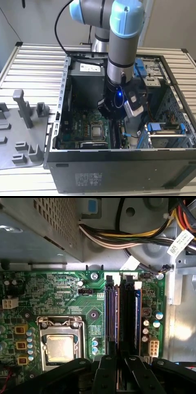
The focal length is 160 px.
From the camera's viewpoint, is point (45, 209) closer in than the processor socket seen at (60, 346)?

Yes

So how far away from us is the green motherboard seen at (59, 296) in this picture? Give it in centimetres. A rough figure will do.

18 cm

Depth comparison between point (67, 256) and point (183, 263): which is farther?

Point (183, 263)

